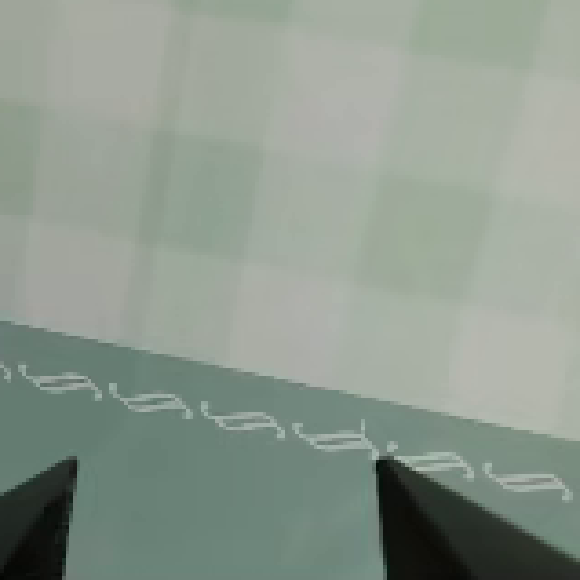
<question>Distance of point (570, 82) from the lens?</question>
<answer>28.5 cm</answer>
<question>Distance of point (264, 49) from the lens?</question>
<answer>28.6 cm</answer>
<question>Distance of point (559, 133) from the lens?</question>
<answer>28.9 cm</answer>
